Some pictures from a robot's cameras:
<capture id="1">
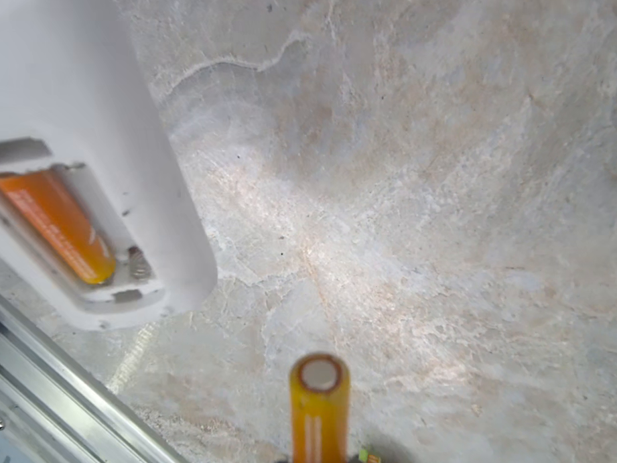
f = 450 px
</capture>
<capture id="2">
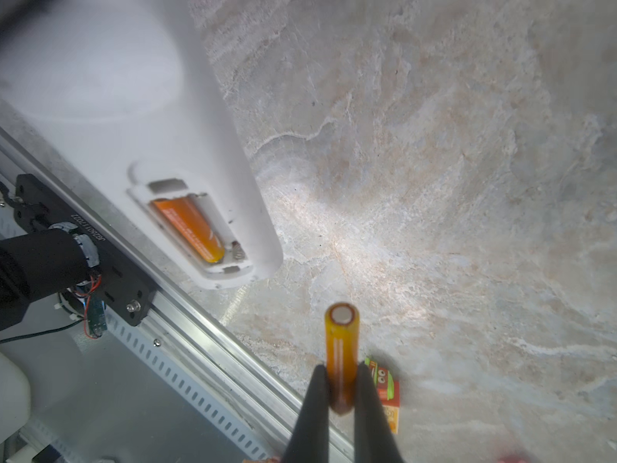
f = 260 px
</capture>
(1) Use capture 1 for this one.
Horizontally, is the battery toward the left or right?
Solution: left
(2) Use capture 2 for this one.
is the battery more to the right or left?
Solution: left
